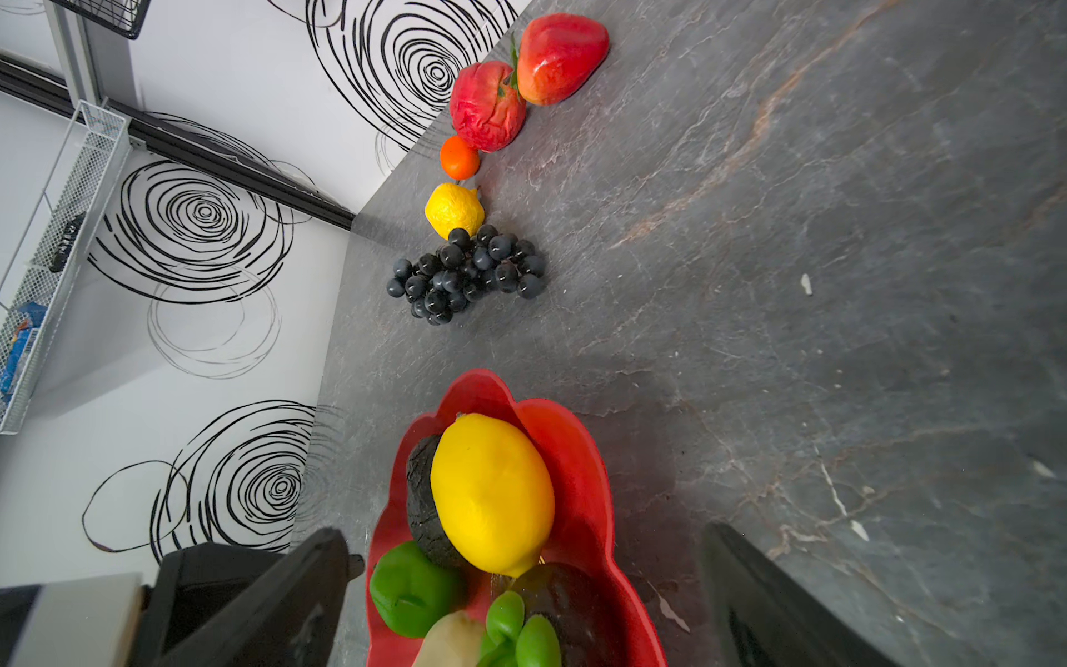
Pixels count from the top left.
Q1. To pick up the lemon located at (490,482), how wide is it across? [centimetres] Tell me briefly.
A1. 7cm or so.

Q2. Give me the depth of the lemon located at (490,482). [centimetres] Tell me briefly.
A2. The lemon located at (490,482) sits about 20cm away.

